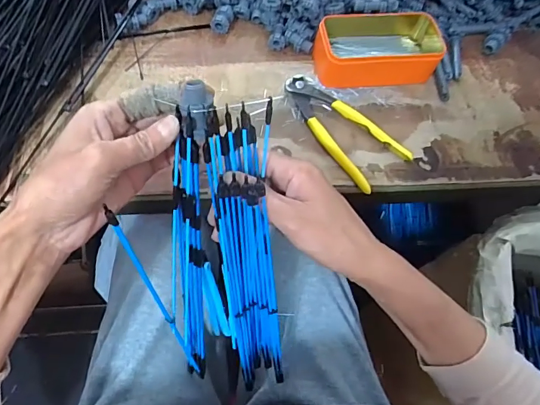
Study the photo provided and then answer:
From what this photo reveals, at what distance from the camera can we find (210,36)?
0.520 m

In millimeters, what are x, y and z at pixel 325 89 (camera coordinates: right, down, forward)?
(67, -139, 506)

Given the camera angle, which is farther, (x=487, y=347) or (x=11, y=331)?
(x=487, y=347)

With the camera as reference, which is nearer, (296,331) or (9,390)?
(296,331)

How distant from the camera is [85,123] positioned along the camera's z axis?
26.3 centimetres

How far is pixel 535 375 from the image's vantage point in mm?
320

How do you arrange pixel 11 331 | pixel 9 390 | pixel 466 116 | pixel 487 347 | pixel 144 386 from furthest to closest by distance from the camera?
pixel 9 390, pixel 466 116, pixel 144 386, pixel 487 347, pixel 11 331

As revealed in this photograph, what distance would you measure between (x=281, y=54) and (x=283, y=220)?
0.306 meters

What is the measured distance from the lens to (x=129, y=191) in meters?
0.296

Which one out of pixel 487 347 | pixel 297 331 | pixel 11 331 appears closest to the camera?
pixel 11 331

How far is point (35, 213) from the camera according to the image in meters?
0.242

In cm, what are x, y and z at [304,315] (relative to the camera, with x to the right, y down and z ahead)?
(3.7, 12.5, 46.3)

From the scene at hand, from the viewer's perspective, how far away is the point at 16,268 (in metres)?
0.253

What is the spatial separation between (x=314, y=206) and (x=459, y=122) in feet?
0.983

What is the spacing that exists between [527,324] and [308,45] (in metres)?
0.535

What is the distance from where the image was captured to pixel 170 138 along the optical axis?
27.6cm

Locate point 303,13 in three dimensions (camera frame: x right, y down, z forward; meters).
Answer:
(0.041, -0.236, 0.509)

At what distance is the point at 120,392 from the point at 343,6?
20.05 inches

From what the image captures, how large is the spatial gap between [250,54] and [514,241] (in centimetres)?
37.8

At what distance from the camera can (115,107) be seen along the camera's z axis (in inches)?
10.72

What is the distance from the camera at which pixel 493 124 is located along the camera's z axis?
1.669 ft

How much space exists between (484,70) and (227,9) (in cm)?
33.9

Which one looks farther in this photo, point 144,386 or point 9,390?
point 9,390
